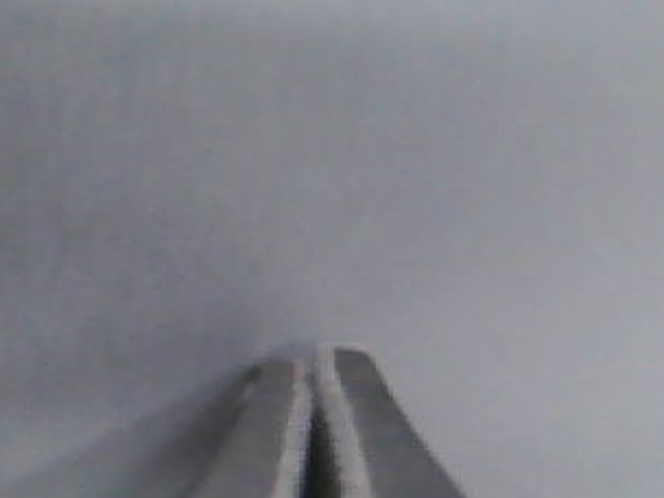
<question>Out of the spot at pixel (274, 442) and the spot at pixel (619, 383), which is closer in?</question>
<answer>The spot at pixel (274, 442).</answer>
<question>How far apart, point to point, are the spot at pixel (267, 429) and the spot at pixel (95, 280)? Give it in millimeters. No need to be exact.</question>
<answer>23 millimetres.</answer>
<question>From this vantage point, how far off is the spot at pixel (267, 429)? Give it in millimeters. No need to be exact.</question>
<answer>97 millimetres.</answer>
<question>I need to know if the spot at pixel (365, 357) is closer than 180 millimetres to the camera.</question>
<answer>Yes.</answer>
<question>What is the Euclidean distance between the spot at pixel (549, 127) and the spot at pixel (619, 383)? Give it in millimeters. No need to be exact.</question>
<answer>42 millimetres.</answer>
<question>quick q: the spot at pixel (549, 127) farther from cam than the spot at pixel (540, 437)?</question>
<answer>No.</answer>
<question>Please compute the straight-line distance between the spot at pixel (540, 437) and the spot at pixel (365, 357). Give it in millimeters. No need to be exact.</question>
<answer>39 millimetres.</answer>
